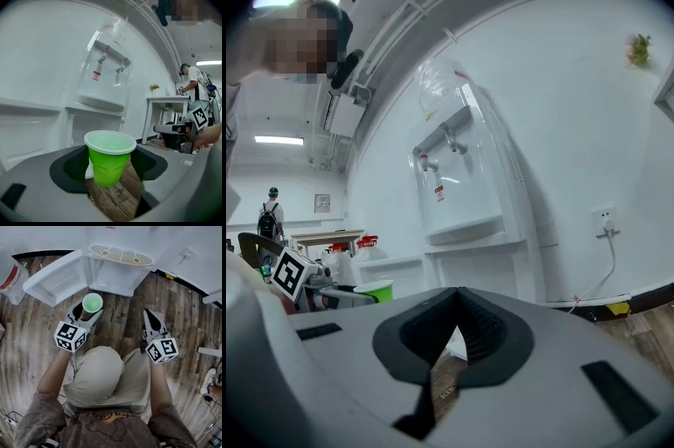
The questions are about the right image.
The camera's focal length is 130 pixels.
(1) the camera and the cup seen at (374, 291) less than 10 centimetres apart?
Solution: No.
